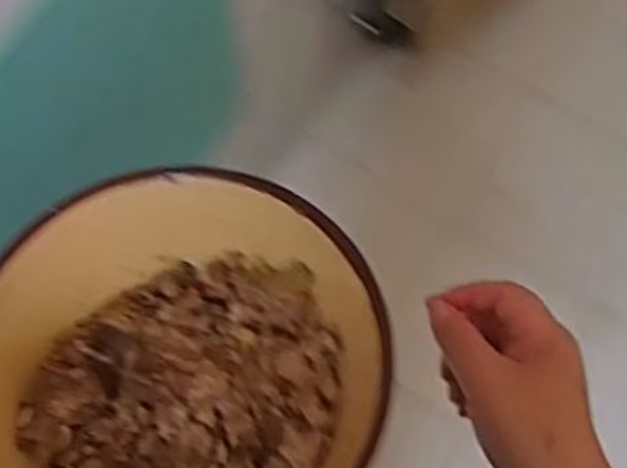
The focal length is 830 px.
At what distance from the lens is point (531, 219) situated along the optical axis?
1634mm

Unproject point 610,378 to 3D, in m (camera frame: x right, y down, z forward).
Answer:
(0.568, 0.278, 1.586)

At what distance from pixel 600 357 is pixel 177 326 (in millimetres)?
1378

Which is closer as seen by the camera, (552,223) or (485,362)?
(485,362)

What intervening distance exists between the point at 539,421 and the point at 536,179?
1.30 m

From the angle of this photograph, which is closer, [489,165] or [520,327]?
[520,327]

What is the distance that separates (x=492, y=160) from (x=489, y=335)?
123.7 cm

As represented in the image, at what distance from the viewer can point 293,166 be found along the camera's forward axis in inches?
60.39

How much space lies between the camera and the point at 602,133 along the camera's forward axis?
62.29 inches

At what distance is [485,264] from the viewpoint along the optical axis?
1.65m

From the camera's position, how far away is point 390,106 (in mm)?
1549

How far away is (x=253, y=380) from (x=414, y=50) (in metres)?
1.21

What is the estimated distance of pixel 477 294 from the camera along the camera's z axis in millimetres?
421

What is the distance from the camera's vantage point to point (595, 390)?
1.60 m

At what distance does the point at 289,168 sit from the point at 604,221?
2.030 ft

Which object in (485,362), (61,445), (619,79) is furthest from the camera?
(619,79)

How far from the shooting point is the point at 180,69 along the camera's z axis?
33.96 inches

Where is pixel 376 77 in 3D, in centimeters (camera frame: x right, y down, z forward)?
(11.4, -28.3, 151.5)

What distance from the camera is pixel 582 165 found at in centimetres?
160.5

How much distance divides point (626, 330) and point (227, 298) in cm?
136.3

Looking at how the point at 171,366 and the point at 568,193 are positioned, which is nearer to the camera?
the point at 171,366

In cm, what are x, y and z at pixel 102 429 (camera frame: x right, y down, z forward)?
(-9.3, 8.7, 36.0)

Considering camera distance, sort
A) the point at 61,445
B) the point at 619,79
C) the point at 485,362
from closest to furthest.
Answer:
the point at 61,445
the point at 485,362
the point at 619,79
